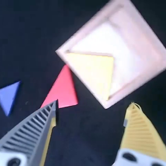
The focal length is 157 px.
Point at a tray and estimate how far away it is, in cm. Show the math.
Position in the image: (152, 46)
Edge pixels: (79, 78), (149, 26)
Size in pixels = √((149 - 79)² + (78 - 26)²) = 87 px
Real size ≈ 12.4 cm
Distance = focal length · real size / size in pixels = 157 · 12.4 / 87 = 22.4 cm
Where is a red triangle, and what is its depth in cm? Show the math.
Position in the image: (62, 91)
Edge pixels: (52, 85), (77, 99)
Size in pixels = √((77 - 52)² + (99 - 85)²) = 29 px
Real size ≈ 4.7 cm
Distance = focal length · real size / size in pixels = 157 · 4.7 / 29 = 25.4 cm
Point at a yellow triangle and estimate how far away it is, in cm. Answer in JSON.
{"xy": [94, 71], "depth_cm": 23.9}
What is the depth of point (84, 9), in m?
0.23
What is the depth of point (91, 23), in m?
0.23
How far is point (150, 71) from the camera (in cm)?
23.6
